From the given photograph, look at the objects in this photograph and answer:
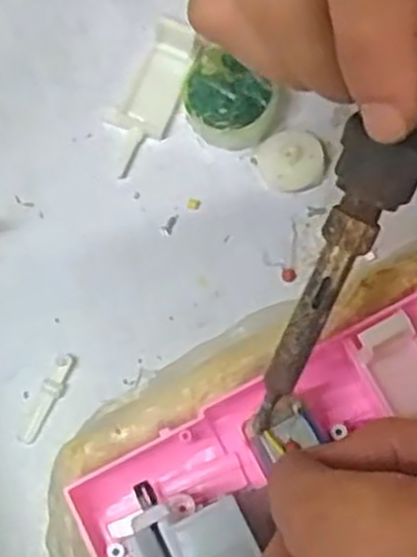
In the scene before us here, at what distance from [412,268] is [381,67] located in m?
0.086

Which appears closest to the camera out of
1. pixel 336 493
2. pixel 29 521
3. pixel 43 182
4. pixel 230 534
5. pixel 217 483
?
pixel 336 493

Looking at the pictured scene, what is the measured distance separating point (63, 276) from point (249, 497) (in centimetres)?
10.3

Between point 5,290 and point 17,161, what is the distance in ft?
0.159

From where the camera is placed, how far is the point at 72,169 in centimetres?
28.9

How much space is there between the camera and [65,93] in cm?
29.6

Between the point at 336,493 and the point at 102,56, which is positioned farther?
the point at 102,56

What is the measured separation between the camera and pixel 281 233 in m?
0.277

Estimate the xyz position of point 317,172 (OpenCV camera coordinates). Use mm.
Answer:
(39, -38, 277)

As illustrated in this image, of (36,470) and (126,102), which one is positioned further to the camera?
(126,102)

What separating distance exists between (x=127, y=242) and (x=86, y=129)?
0.151 feet

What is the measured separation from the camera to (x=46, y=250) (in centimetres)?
28.1

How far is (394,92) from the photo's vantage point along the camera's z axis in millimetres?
160

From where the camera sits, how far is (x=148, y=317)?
10.72 inches

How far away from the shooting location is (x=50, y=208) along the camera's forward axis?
0.285 meters

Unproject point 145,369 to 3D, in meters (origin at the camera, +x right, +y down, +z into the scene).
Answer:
(-0.021, 0.031, 0.267)

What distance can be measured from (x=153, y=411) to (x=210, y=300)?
5.8 cm

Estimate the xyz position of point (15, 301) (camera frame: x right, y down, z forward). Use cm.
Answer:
(-6.7, 0.8, 27.6)

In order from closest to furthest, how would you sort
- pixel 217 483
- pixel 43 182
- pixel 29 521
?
pixel 217 483
pixel 29 521
pixel 43 182

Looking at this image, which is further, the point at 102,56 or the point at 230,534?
the point at 102,56

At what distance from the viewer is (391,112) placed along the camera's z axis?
165 millimetres

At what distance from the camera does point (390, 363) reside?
225 millimetres
